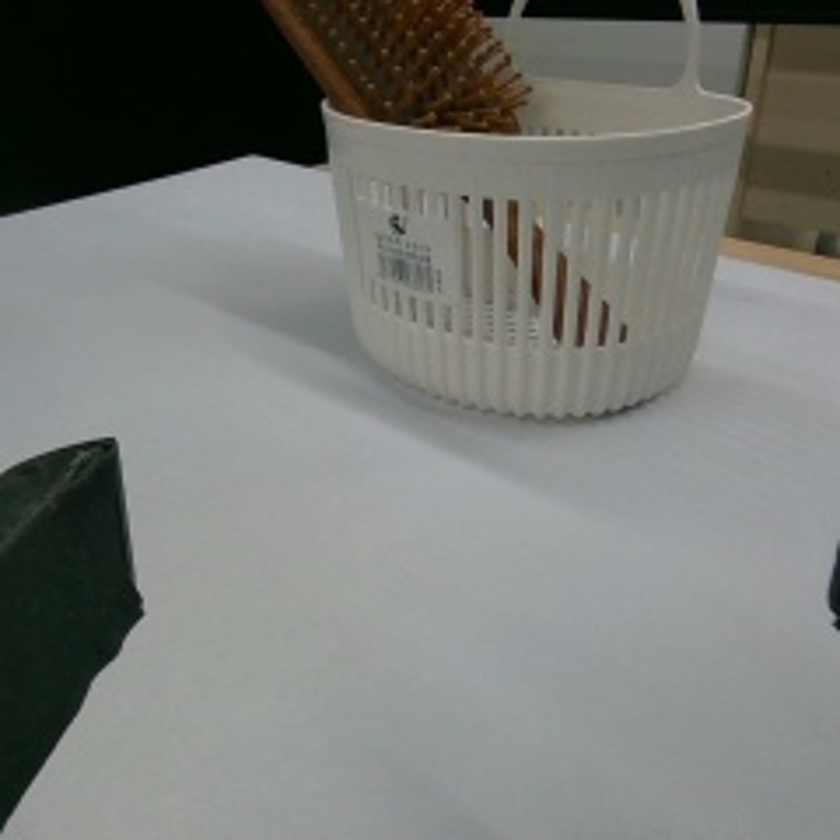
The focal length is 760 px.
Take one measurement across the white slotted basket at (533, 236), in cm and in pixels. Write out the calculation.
Physical size ≈ 14.6 cm
Edge pixels: (348, 289), (733, 188)
Size in pixels = √((733 - 348)² + (289 - 188)²) = 398 px
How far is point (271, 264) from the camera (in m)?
0.440
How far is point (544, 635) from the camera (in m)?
0.193
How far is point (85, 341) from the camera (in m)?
0.358
